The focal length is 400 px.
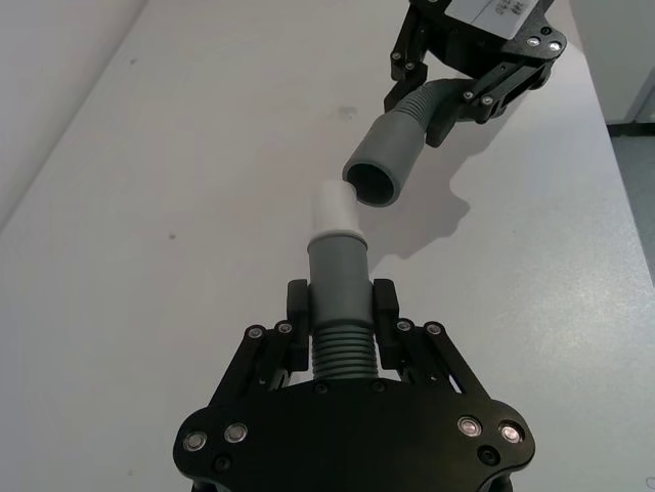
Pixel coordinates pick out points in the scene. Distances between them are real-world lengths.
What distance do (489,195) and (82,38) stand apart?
19.79 inches

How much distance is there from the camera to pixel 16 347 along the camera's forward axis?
9.81 inches

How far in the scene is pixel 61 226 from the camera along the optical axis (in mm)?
316

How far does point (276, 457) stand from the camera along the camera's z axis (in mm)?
95

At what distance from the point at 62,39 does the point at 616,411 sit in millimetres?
614

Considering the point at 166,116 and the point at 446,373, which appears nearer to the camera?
the point at 446,373

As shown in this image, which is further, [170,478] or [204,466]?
[170,478]

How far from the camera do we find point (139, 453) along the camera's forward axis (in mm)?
210

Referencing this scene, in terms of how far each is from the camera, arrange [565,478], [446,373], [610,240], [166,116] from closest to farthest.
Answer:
[446,373] → [565,478] → [610,240] → [166,116]

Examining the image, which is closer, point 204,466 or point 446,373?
point 204,466

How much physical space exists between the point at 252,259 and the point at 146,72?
0.319 m

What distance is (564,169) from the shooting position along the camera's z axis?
33.2cm

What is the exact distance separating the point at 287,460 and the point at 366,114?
35.8 centimetres

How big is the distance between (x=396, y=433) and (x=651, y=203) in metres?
1.287

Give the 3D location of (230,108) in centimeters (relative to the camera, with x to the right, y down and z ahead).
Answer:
(-9.9, -14.5, 41.7)

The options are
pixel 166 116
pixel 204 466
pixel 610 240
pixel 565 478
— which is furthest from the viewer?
pixel 166 116

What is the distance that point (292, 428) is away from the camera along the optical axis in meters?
0.101

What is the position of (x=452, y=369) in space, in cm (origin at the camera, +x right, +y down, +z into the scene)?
(4.0, 3.8, 12.6)

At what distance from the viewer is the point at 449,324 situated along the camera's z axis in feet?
0.830

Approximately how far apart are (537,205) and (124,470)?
32.4cm

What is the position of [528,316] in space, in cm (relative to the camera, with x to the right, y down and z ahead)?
(12.9, 4.4, 25.5)

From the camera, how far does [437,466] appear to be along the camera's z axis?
89 mm

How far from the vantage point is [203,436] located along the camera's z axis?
99mm
